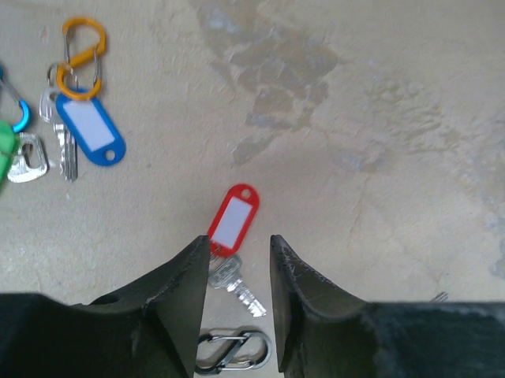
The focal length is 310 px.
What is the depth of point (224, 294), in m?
0.191
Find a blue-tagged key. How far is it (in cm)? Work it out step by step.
Pixel: (90, 125)
Edges: (74, 100), (115, 163)
Size in the image = √((115 − 74)² + (163 − 100)²) = 75 px
True size ≈ 4.1 cm
Depth = focal length × true size ÷ size in the image = 310 × 4.1 ÷ 75 = 16.9 cm
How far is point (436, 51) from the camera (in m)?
0.262
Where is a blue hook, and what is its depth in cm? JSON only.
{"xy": [18, 127], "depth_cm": 16.1}
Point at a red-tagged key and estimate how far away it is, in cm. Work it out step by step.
Pixel: (233, 218)
Edges: (215, 254), (250, 186)
Size in the image = √((250 − 215)² + (254 − 186)²) = 76 px
True size ≈ 4.9 cm
Depth = focal length × true size ÷ size in the image = 310 × 4.9 ÷ 76 = 20.0 cm
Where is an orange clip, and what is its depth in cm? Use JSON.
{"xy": [97, 50], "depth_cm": 17.8}
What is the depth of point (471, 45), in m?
0.274
